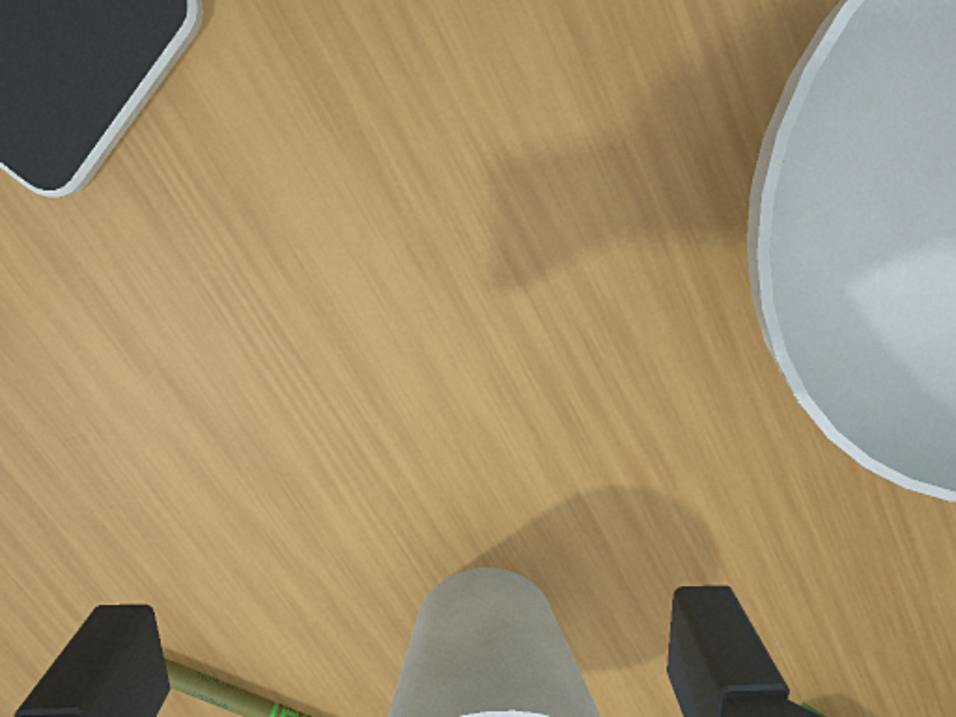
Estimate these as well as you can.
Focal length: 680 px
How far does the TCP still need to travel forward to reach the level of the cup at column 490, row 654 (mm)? 70 mm
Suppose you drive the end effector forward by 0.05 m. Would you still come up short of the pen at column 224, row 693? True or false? True
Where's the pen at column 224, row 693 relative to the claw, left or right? Left
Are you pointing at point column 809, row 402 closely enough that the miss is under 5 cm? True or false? False
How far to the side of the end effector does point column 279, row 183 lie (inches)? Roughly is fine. Left: 2 in
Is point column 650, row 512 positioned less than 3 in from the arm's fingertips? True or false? False
